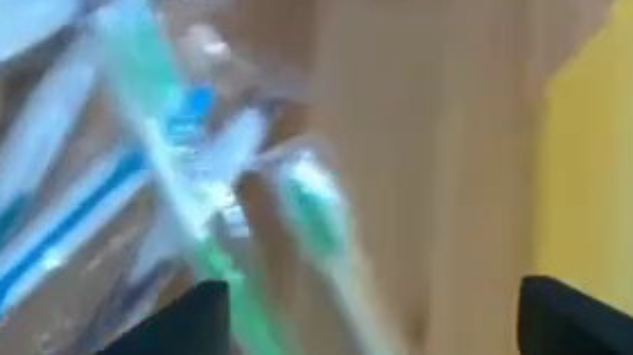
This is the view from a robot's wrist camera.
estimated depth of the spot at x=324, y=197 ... 21 centimetres.
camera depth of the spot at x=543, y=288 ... 10 centimetres.
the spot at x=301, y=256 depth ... 21 centimetres.
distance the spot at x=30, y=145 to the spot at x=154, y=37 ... 4 centimetres.
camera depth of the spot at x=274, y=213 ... 21 centimetres.
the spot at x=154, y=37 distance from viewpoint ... 19 centimetres.
